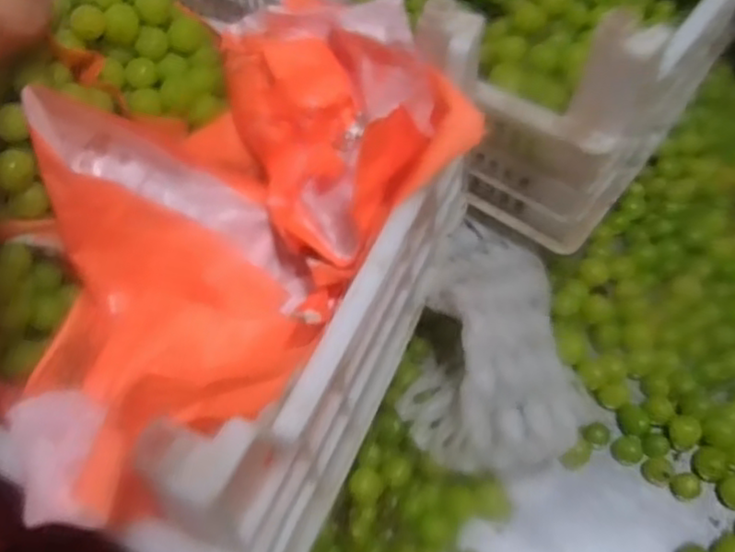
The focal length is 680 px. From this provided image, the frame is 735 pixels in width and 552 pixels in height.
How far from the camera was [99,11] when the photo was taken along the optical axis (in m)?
0.501

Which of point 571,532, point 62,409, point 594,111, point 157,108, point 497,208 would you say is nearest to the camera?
point 62,409

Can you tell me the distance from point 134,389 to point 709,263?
56.9 cm

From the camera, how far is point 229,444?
0.990ft

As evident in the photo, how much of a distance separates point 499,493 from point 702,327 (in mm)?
232

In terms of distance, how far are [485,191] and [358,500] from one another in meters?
0.291

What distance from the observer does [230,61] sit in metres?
0.555

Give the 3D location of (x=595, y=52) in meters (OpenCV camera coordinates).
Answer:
(0.154, -0.153, 0.451)

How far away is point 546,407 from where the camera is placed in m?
0.537

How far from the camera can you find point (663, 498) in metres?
0.585

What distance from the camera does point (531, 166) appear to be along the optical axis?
0.581m

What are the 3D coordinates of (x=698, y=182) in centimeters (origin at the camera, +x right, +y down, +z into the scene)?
(34.6, -10.2, 72.5)

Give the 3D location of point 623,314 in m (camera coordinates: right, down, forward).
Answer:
(0.234, 0.030, 0.650)

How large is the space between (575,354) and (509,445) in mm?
125

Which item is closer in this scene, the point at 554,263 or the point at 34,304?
the point at 34,304

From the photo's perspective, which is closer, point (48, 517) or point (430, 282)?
point (48, 517)

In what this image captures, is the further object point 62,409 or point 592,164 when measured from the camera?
point 592,164

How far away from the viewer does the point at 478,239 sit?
0.665 m

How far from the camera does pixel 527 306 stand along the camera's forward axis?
1.951 ft

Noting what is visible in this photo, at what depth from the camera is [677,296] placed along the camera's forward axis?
0.658 m

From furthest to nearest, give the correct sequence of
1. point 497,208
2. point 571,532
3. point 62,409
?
1. point 497,208
2. point 571,532
3. point 62,409

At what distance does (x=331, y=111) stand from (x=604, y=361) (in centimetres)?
33.0

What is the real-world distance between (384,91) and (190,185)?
0.573ft
